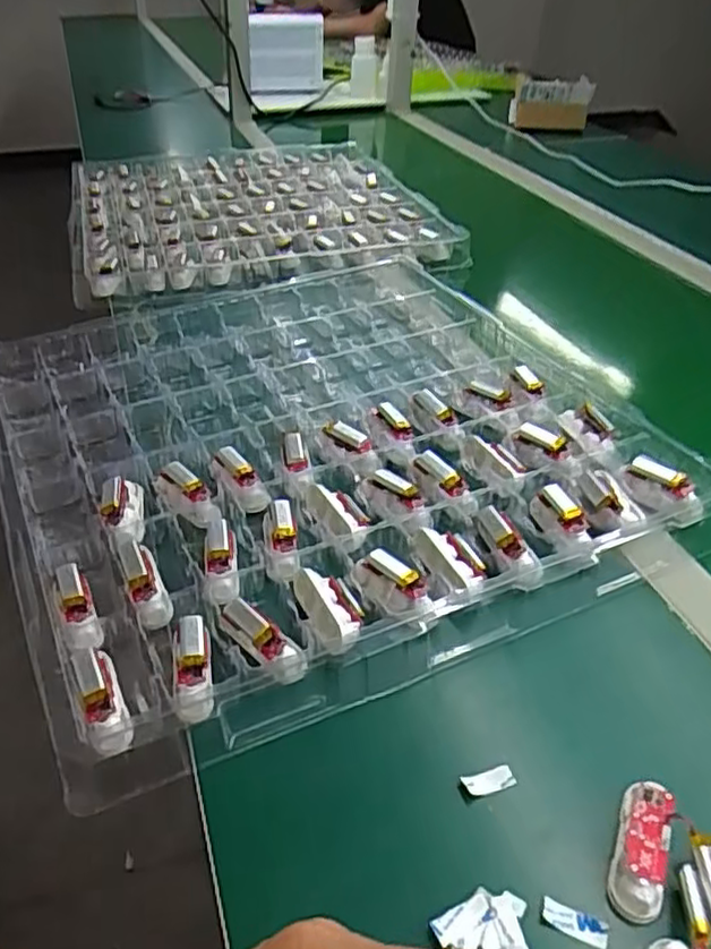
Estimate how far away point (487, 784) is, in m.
0.36
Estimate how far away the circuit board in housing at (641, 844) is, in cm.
32.4
